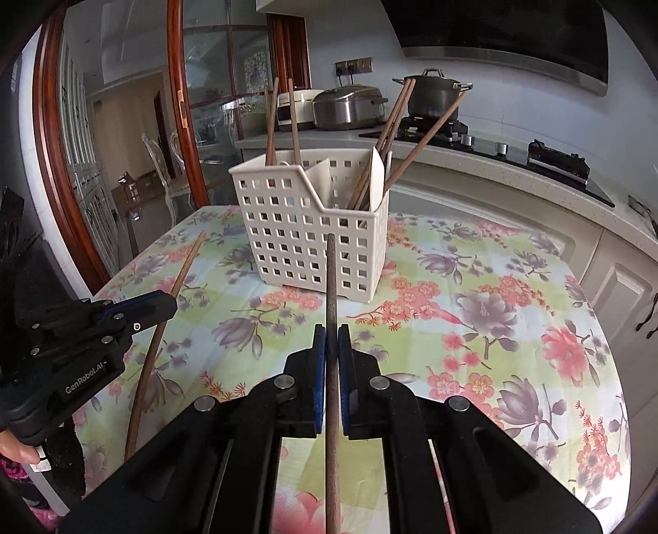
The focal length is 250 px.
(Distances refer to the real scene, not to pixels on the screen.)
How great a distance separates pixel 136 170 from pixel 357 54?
17.364 ft

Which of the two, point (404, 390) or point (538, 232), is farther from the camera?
point (538, 232)

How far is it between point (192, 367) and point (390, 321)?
208mm

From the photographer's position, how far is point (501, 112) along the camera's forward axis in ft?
2.39

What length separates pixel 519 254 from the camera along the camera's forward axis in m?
0.33

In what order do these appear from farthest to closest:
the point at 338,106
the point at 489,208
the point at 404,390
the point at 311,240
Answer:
the point at 338,106 > the point at 489,208 > the point at 311,240 > the point at 404,390

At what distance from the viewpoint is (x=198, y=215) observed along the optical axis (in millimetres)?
541

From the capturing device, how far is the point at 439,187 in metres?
0.60

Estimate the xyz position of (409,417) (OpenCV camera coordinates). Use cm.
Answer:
(2.3, 4.2, 6.1)

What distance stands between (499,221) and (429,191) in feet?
0.68

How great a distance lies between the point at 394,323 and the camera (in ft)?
0.81

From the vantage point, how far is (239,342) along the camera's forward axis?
24.1cm

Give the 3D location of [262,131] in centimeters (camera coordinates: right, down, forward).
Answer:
(-43.7, -90.4, 142.1)

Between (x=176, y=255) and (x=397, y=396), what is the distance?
45.2 cm

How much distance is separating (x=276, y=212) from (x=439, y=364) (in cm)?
21.1

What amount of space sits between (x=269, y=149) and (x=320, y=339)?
0.814 ft

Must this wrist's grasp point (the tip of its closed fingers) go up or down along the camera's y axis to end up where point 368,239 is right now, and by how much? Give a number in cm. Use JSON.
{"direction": "up", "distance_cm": 6.5}

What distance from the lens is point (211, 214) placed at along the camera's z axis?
539 mm

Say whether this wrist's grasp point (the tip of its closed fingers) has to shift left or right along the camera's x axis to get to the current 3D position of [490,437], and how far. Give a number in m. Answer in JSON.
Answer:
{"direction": "right", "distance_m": 0.044}

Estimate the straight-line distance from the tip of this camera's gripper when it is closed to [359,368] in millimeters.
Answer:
40

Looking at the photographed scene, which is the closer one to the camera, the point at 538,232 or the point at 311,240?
the point at 311,240

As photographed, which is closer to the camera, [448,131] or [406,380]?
[406,380]

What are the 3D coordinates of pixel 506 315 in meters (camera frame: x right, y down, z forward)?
(0.201, 0.051, 0.236)

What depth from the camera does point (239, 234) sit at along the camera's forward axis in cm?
43.6

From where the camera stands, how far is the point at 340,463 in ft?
0.47

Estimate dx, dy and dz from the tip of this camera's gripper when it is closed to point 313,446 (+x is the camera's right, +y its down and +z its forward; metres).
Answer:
(-0.014, 0.094, 0.026)

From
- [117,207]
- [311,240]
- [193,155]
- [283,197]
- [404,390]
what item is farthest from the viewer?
[117,207]
